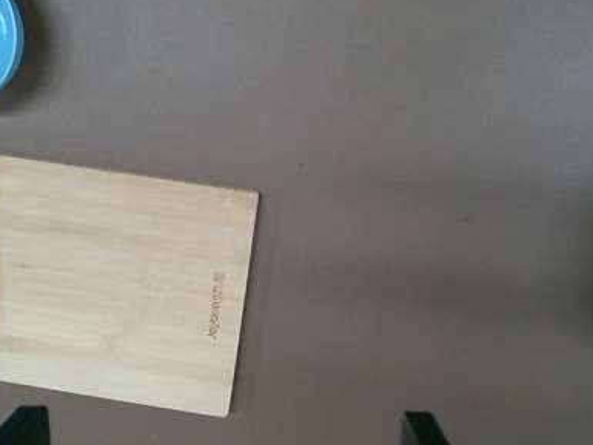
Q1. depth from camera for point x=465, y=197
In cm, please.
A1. 58.2 centimeters

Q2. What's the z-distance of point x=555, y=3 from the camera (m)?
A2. 0.544 meters

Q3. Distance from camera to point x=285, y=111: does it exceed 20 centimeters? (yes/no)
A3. yes

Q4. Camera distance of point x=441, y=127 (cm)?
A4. 56.7 centimeters

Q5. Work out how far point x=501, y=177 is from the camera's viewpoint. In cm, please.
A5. 57.7 centimeters

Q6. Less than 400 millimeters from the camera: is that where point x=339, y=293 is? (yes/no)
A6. no

